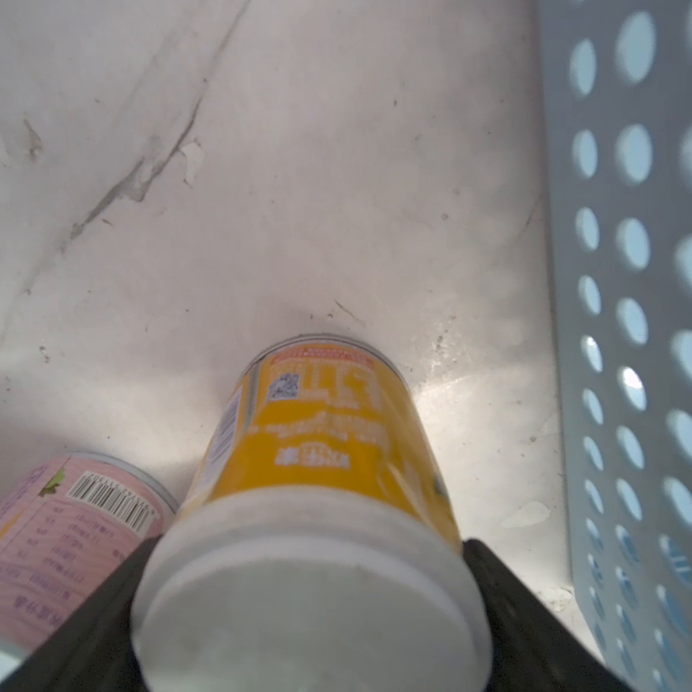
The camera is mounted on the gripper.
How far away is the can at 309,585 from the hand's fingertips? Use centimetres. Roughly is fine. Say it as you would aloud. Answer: Four centimetres.
